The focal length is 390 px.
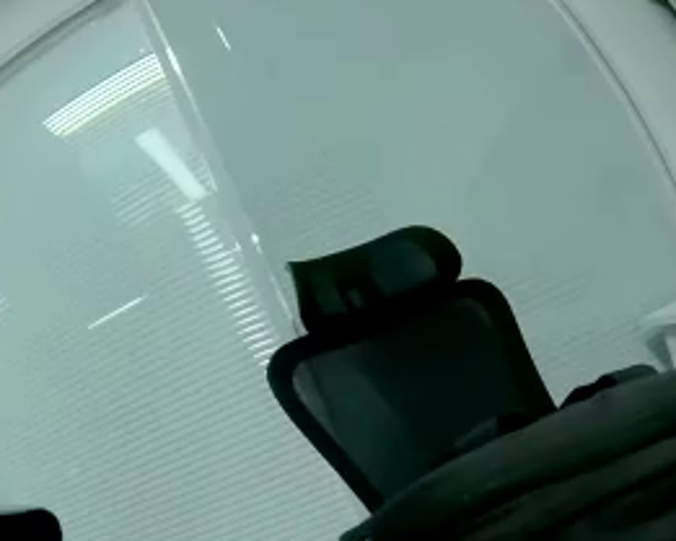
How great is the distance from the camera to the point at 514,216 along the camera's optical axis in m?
1.02

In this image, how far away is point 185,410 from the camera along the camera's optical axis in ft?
2.91

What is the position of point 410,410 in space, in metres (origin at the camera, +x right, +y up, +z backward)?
(0.132, -0.240, -0.656)

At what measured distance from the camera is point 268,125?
107.3 centimetres

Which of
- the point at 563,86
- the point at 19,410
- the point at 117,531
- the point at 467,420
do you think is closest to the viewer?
the point at 467,420

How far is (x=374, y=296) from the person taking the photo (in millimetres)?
771

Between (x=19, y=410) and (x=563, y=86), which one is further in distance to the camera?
(x=563, y=86)

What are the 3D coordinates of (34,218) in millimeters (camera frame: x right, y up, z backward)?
(-889, 210, -1020)

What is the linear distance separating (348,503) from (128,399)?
0.63 m

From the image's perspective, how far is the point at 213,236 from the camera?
0.99 metres

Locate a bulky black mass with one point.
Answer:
(609,464)

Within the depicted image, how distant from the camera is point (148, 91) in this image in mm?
1112

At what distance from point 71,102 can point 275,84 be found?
2.148 ft

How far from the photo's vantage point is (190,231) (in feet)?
3.28

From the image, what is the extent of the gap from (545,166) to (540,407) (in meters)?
0.67

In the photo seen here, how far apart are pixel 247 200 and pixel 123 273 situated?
38.0 cm

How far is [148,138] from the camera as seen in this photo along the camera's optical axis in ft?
3.51

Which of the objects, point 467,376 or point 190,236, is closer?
point 467,376
